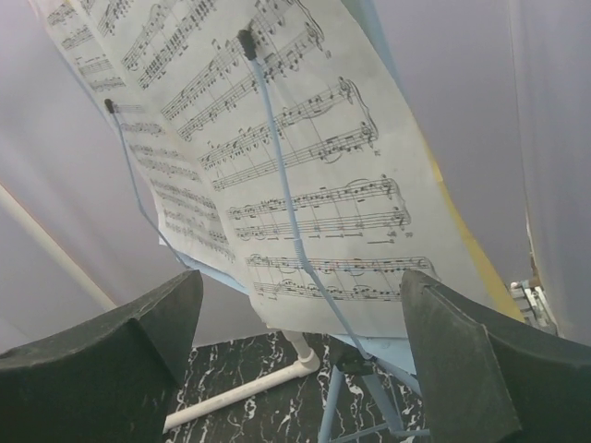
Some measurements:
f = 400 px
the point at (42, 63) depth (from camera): 62.1 cm
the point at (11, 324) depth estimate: 101.3 cm
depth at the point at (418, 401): 67.3 cm
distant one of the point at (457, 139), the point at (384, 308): the point at (457, 139)
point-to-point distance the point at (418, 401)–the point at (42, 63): 81.6 cm
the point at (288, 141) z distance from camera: 20.2 cm
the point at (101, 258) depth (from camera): 85.5 cm
